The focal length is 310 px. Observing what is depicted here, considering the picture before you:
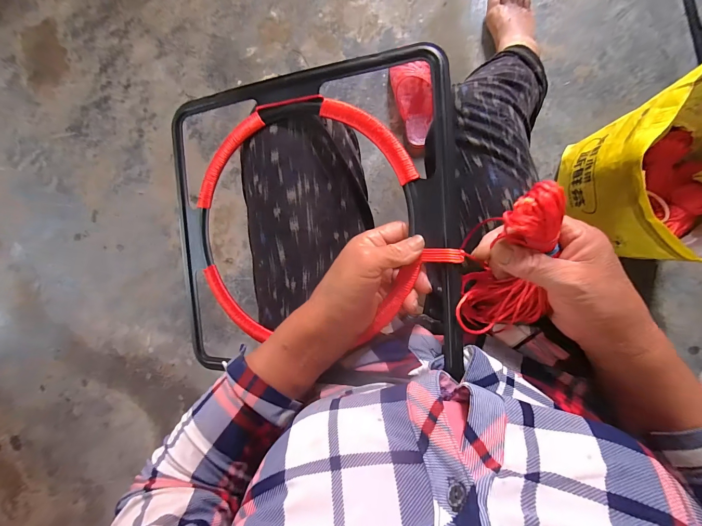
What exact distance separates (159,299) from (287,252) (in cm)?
70.6

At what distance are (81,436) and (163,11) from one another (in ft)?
4.052

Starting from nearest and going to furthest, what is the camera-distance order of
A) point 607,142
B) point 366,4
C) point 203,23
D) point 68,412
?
point 607,142 < point 366,4 < point 203,23 < point 68,412

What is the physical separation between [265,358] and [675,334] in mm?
818

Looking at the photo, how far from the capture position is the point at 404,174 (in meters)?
0.295

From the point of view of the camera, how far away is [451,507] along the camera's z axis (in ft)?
0.571

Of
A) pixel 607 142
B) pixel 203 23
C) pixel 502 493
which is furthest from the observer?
pixel 203 23

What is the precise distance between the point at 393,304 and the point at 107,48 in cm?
112.6

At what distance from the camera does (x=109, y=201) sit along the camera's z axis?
87.6cm

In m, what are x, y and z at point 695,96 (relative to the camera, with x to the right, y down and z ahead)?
(0.562, -0.272, 0.502)

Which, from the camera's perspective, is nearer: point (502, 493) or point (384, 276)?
point (502, 493)

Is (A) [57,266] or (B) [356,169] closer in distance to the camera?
(B) [356,169]

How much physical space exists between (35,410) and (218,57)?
1175mm

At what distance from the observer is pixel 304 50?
2.540ft

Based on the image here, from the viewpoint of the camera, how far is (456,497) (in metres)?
0.175

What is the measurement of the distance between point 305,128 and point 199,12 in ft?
2.656

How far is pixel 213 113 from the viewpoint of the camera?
0.822 m

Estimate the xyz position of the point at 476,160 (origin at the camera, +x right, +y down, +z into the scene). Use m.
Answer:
(0.142, -0.116, 0.348)

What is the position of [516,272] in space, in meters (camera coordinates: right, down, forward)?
(0.133, 0.007, 0.248)

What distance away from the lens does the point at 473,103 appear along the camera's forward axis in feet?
1.161

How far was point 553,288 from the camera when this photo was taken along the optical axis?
0.233 metres

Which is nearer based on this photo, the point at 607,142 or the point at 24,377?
the point at 607,142

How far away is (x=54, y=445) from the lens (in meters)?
0.946
